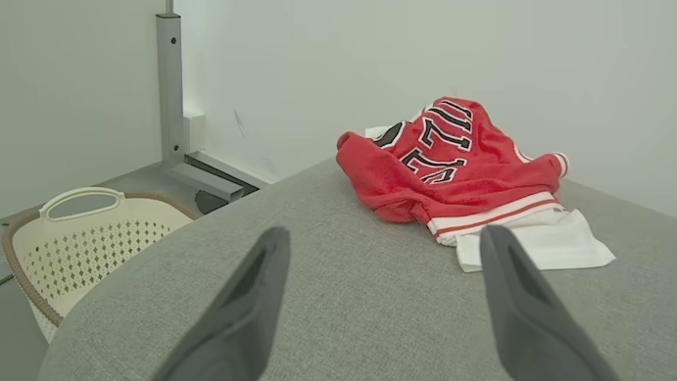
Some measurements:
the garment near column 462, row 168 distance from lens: 42.2 cm.
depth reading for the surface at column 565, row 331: 7.2 cm.
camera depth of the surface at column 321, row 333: 29.1 cm.
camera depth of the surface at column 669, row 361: 27.3 cm.
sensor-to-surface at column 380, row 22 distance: 81.3 cm.
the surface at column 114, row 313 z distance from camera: 32.3 cm.
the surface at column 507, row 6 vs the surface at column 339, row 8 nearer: The surface at column 507, row 6.
